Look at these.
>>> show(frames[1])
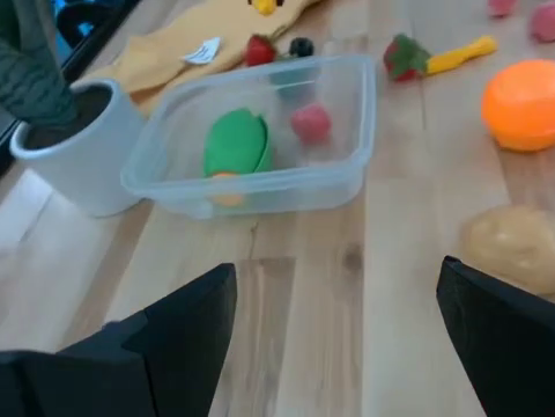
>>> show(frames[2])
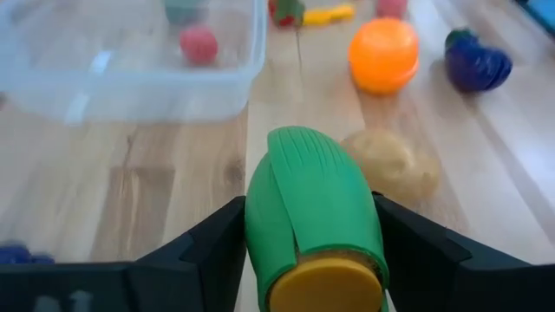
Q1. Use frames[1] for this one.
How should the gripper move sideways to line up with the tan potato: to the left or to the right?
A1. right

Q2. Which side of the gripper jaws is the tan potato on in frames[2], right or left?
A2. right

